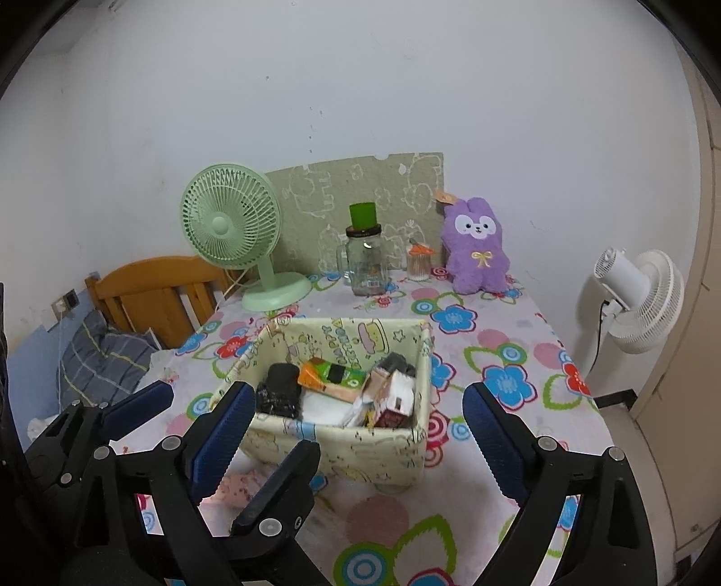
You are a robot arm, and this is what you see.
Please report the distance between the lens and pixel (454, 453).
approximately 24.8 centimetres
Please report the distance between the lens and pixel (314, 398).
approximately 30.3 centimetres
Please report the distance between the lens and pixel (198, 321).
approximately 83.5 centimetres
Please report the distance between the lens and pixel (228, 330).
approximately 52.6 centimetres
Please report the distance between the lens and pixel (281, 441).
approximately 21.4 centimetres
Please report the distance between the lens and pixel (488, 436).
approximately 8.4 centimetres
